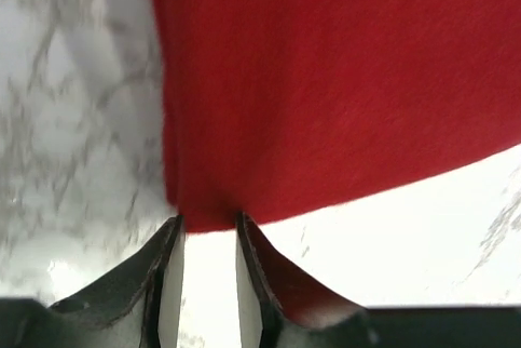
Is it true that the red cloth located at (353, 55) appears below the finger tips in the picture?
no
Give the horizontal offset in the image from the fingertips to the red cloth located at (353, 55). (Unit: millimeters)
right by 47 millimeters
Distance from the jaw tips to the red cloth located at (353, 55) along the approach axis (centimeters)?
roughly 3.3 centimeters
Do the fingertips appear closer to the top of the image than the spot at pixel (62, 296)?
yes
